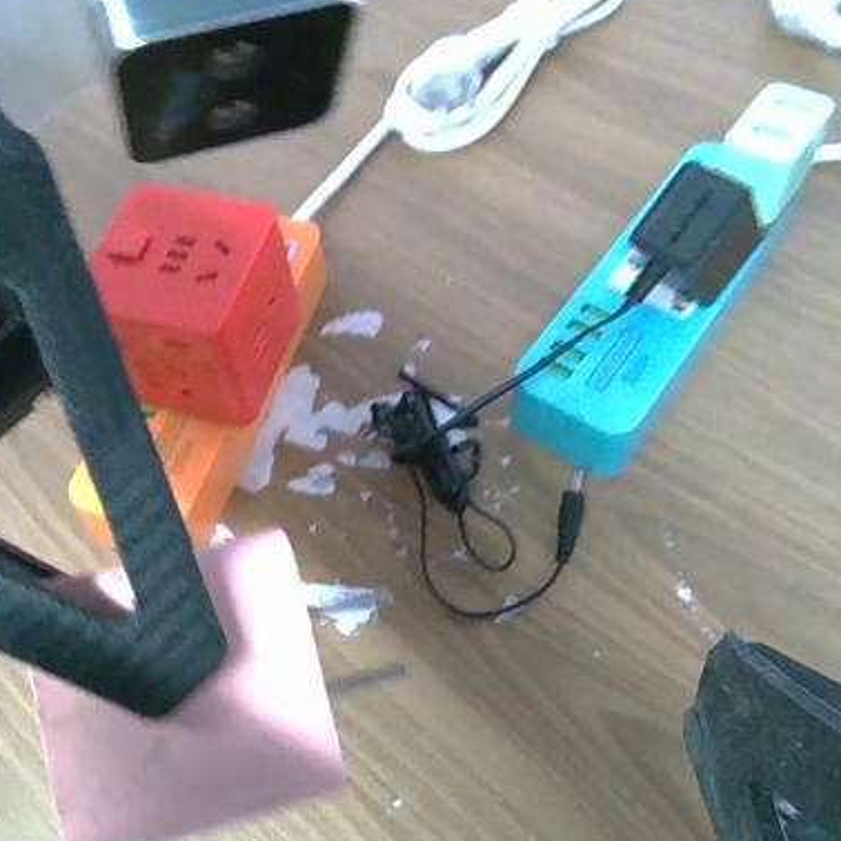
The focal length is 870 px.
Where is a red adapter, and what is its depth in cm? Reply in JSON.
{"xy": [188, 265], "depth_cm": 29.5}
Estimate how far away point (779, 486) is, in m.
0.317
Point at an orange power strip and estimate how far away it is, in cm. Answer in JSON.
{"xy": [203, 450], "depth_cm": 32.6}
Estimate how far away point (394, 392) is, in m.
0.364
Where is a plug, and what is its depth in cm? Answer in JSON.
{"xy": [697, 236], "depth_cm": 28.8}
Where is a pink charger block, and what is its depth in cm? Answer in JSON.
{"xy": [252, 748], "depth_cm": 12.5}
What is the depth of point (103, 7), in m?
0.135
